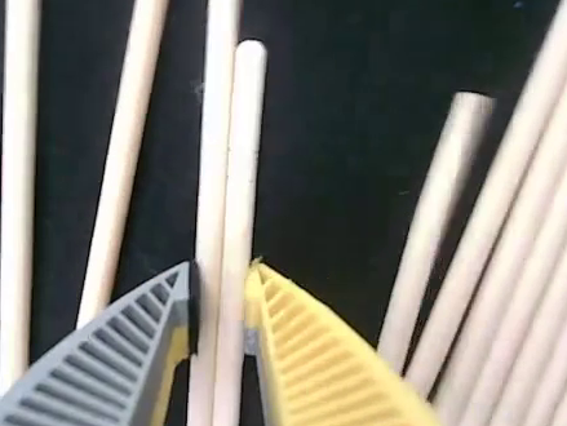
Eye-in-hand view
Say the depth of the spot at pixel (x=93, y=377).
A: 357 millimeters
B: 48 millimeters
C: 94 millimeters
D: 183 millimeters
C
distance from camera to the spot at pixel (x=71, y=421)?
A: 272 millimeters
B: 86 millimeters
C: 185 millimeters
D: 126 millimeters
B
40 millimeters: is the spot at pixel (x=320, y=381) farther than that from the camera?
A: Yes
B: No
A
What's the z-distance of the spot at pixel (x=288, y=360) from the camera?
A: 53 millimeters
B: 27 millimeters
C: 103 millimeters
C
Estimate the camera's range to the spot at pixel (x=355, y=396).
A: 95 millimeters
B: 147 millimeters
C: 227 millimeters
A
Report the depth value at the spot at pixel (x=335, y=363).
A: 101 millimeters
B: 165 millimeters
A
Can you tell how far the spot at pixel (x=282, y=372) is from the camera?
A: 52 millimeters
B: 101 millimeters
B
